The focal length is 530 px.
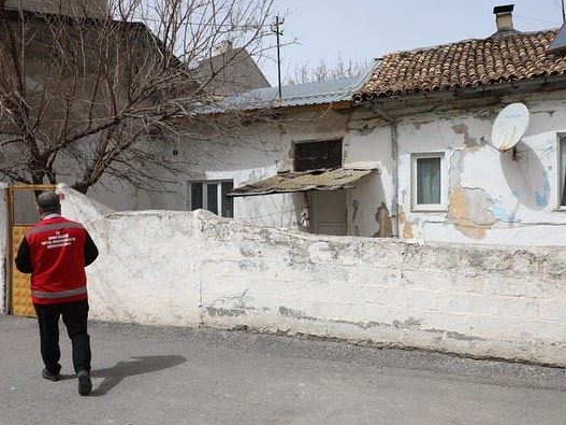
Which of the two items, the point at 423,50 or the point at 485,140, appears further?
the point at 423,50

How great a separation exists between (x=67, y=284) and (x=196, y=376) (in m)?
1.33

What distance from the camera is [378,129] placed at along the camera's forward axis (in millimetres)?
10228

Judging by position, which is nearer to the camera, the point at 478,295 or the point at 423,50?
the point at 478,295

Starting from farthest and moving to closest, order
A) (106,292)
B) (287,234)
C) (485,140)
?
(485,140)
(106,292)
(287,234)

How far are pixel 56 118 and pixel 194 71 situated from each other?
2.57 metres

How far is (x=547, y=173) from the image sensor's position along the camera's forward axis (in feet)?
28.4

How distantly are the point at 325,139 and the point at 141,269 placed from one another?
220 inches

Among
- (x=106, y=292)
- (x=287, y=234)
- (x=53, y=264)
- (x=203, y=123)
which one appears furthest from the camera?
(x=203, y=123)

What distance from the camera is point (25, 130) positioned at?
856 centimetres

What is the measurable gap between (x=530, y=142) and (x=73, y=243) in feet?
24.4

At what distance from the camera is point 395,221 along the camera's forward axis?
32.9 feet

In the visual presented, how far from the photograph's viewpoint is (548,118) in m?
8.65

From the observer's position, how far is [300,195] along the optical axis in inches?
440

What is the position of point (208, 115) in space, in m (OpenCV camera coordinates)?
(-1.43, -1.87, 10.36)

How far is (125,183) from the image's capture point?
12452 millimetres

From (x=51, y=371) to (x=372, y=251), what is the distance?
3107mm

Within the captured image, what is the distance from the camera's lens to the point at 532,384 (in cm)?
432

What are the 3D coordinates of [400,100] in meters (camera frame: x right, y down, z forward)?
(2.15, -2.05, 9.70)

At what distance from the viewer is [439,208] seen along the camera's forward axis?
31.6 ft

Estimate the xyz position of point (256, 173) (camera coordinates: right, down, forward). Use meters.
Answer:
(-0.59, -0.85, 11.68)

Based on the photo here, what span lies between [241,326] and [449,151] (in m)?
5.52
